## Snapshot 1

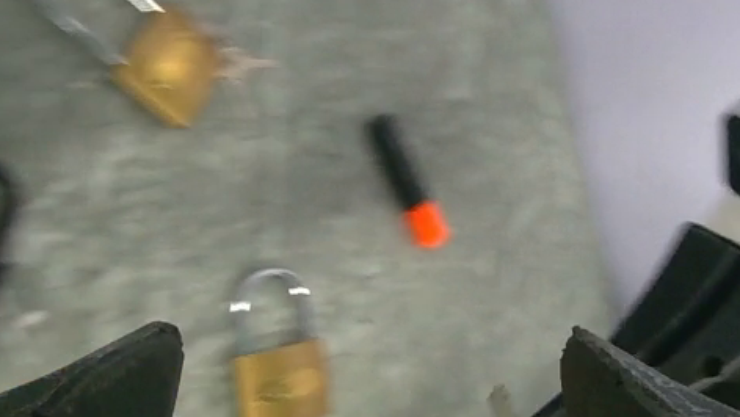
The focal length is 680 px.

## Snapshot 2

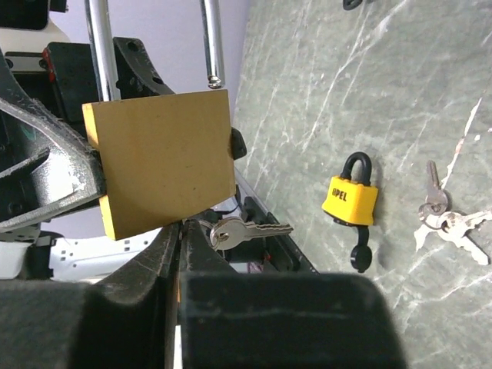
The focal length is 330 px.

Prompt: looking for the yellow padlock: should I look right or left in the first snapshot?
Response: Left

